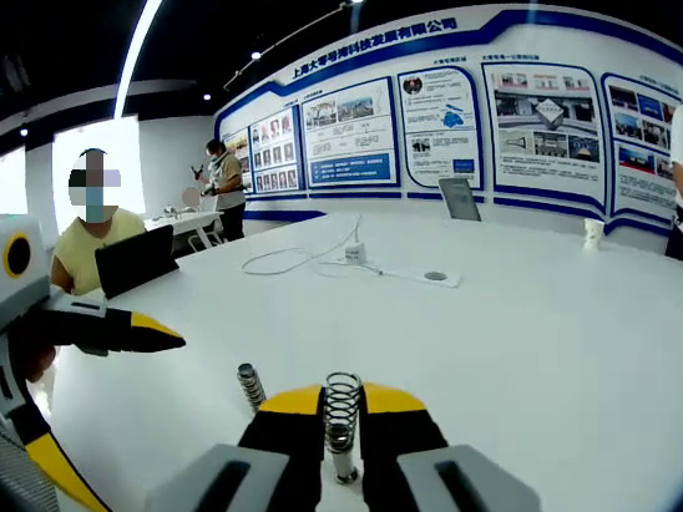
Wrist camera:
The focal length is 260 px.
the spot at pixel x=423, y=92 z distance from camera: 6.0 feet.
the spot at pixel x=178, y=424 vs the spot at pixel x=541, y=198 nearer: The spot at pixel x=178, y=424.
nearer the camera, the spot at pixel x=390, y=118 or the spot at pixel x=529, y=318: The spot at pixel x=529, y=318.
